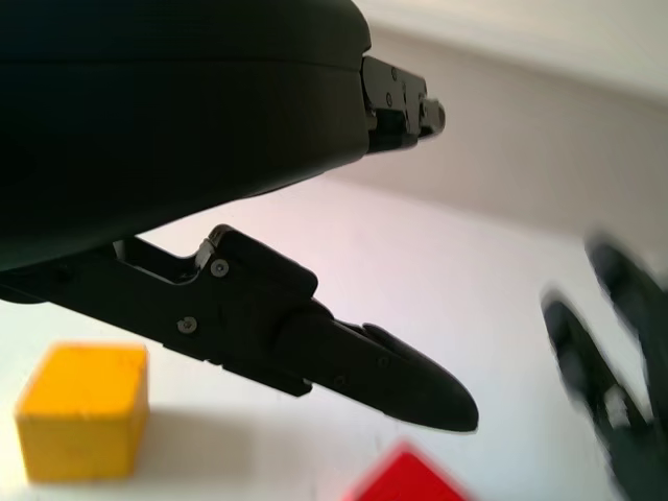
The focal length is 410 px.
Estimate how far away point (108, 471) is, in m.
0.21
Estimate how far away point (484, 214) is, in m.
0.64
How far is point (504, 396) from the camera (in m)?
0.34
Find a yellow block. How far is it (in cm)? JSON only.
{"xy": [81, 409], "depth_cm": 18.8}
